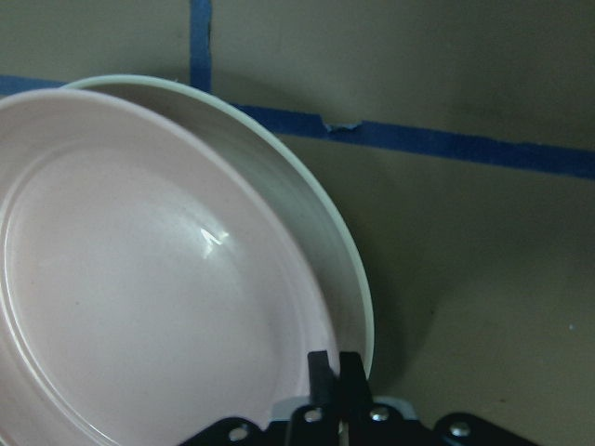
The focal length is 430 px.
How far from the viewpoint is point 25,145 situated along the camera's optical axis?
0.184m

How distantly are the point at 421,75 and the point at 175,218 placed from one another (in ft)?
0.391

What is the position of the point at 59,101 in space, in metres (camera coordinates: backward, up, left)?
(-0.163, 0.047, 0.091)

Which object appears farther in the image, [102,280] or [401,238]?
[102,280]

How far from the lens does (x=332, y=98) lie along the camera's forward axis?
6.72 inches

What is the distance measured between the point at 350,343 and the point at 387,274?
36 millimetres

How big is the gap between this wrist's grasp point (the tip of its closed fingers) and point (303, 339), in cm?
3.1

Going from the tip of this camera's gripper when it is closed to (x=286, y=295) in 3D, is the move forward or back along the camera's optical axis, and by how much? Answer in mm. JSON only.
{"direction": "forward", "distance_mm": 27}

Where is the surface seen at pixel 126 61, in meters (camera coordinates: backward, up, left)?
(-0.191, 0.072, 0.077)

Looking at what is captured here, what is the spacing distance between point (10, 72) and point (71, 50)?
0.040m

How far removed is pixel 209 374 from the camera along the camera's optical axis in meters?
0.211

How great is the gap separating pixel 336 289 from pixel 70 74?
158 millimetres

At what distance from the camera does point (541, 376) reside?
0.603 feet

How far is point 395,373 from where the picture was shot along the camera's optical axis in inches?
8.01

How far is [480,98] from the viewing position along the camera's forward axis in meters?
0.156

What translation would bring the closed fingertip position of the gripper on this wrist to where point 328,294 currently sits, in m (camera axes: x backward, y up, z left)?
(-0.030, 0.027, 0.000)

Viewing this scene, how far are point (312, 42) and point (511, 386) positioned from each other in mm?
169

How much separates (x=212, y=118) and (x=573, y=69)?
133 mm

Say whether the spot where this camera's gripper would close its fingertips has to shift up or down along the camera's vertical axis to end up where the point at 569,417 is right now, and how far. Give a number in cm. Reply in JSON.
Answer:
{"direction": "down", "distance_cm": 2.6}

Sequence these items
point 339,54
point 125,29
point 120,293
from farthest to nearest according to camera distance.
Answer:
point 120,293 > point 125,29 > point 339,54

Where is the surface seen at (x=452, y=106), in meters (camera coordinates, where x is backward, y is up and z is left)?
(-0.159, 0.044, -0.056)

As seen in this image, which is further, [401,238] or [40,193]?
[40,193]

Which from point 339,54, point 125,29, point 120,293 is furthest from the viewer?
point 120,293

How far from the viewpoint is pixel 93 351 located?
23.0cm

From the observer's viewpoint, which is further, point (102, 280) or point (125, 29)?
point (102, 280)

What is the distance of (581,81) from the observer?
0.477ft

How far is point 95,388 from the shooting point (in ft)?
0.771
